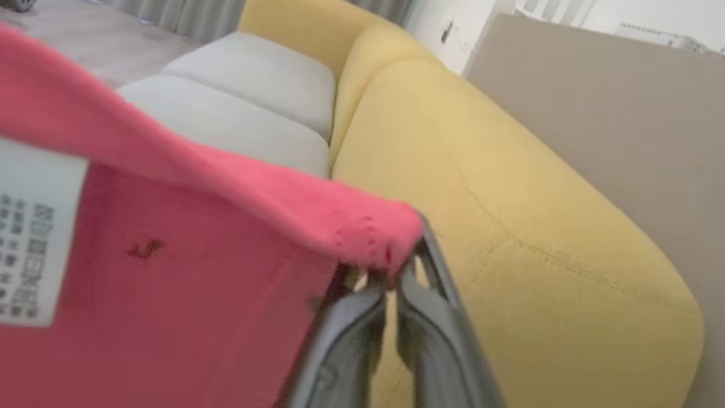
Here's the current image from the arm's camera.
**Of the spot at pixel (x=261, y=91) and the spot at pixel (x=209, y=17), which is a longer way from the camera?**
the spot at pixel (x=209, y=17)

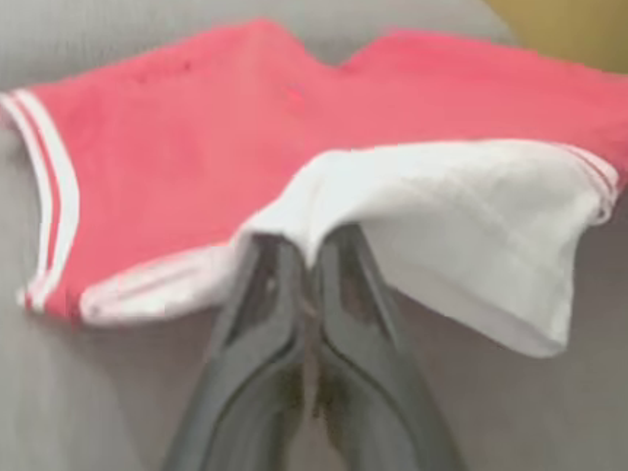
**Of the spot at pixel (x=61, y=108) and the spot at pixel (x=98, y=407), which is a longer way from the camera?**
the spot at pixel (x=61, y=108)

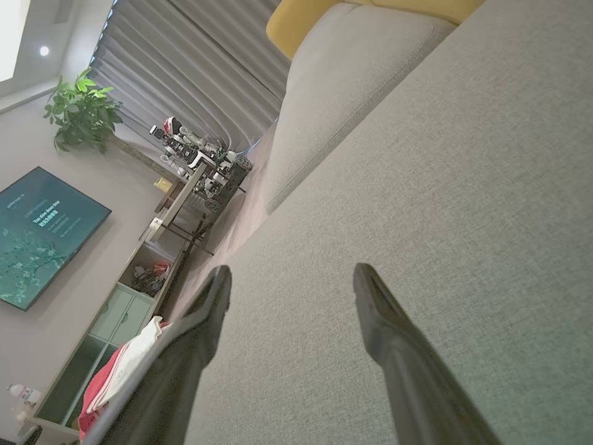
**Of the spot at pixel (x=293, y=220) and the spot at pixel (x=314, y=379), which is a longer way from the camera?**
the spot at pixel (x=293, y=220)

